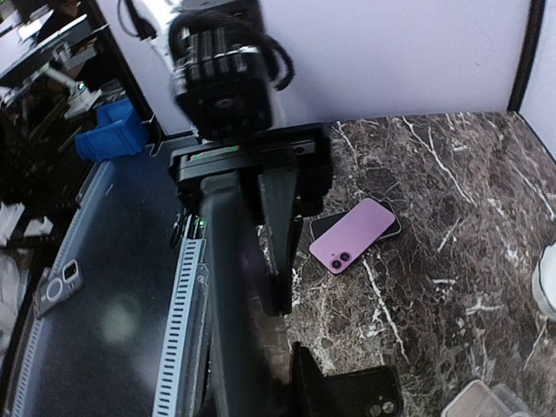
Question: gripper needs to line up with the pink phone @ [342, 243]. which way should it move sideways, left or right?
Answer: Right.

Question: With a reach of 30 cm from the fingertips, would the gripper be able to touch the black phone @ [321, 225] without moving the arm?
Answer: No.

